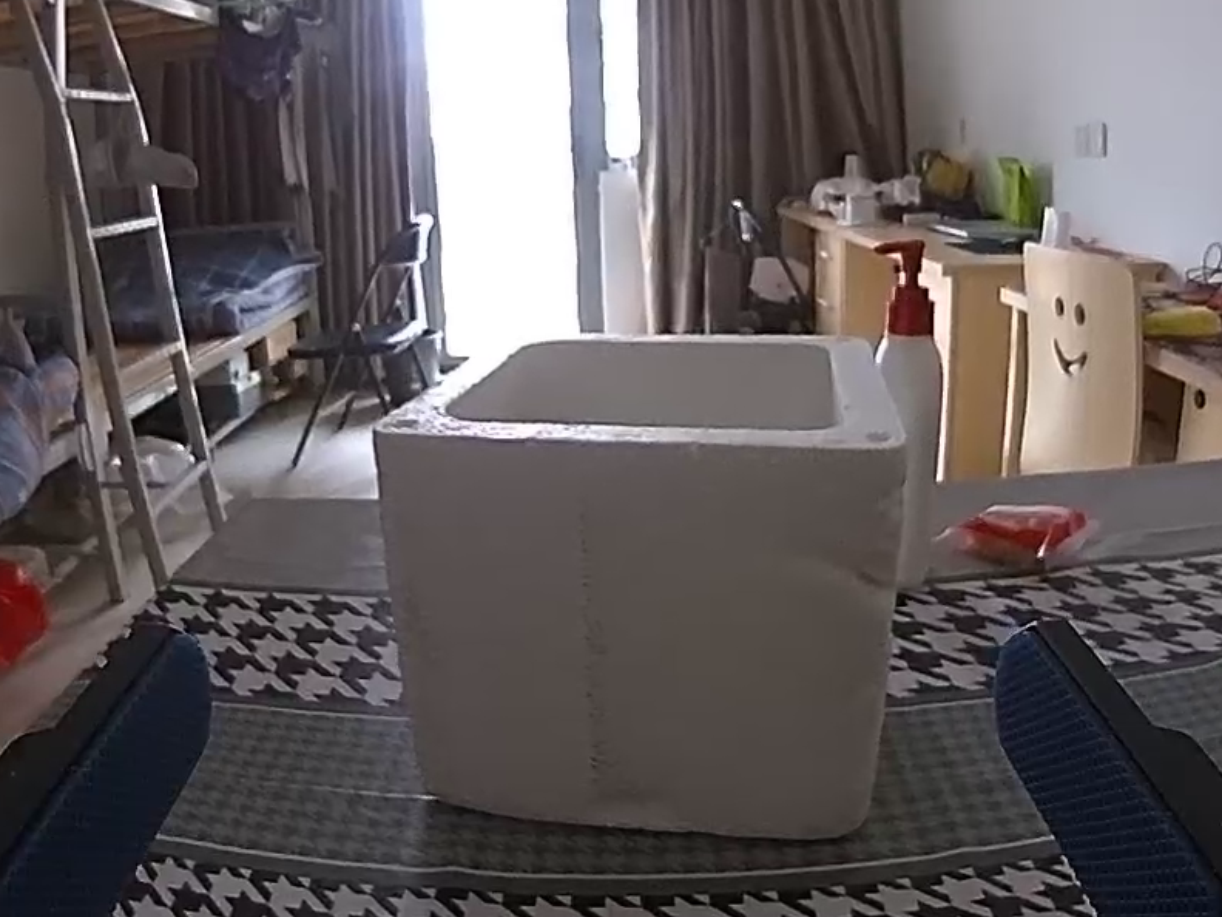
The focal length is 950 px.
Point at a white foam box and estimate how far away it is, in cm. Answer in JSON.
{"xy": [639, 541], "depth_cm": 30.6}
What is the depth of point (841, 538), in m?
0.295
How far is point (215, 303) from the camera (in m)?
3.071
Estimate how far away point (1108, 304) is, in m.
1.192
